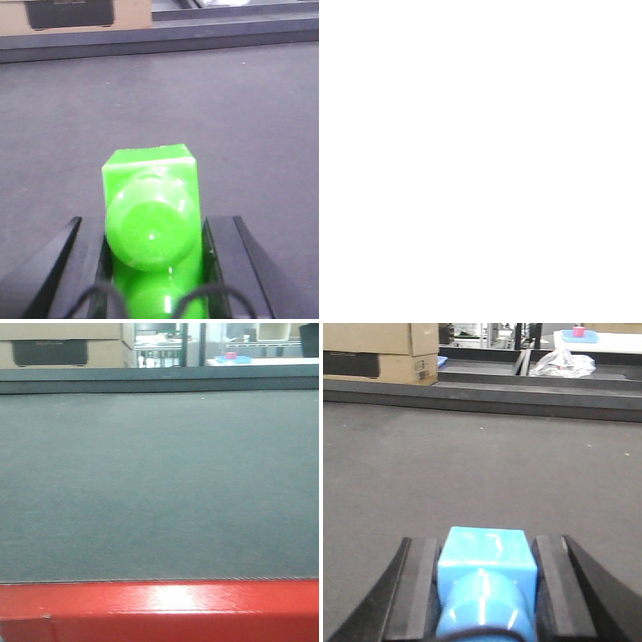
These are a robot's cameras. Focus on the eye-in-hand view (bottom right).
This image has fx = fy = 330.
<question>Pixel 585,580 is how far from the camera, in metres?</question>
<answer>Maybe 0.090 metres.</answer>
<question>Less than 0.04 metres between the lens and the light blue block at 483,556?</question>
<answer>No.</answer>
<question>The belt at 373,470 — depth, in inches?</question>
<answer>30.7 inches from the camera.</answer>
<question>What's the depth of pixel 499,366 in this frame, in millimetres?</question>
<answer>Roughly 1848 millimetres from the viewpoint.</answer>
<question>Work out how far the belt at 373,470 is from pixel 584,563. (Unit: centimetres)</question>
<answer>Around 74.2 centimetres.</answer>
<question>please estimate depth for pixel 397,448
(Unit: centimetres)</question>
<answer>About 87.1 centimetres.</answer>
